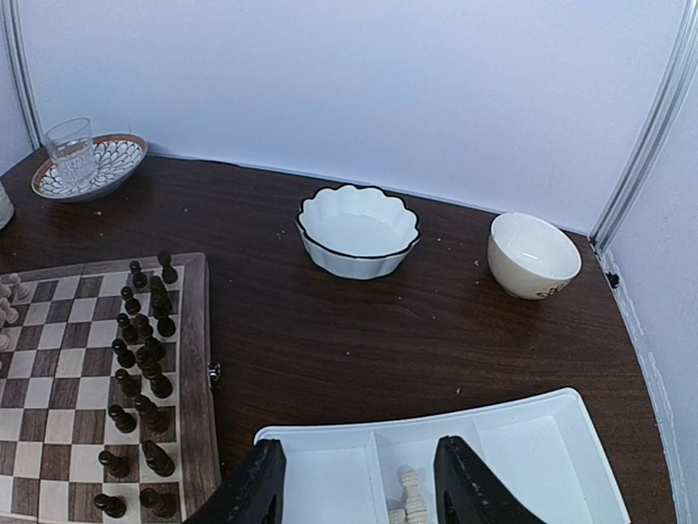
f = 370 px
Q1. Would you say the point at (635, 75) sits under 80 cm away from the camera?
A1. yep

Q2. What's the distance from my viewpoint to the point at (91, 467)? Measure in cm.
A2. Estimated at 19.1 cm.

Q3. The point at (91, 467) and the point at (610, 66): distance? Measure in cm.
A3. ~74.0 cm

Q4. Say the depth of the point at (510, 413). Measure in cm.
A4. Approximately 26.7 cm.

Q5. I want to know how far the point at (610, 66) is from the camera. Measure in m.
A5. The point at (610, 66) sits about 0.398 m away.

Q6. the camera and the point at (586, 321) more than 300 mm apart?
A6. yep

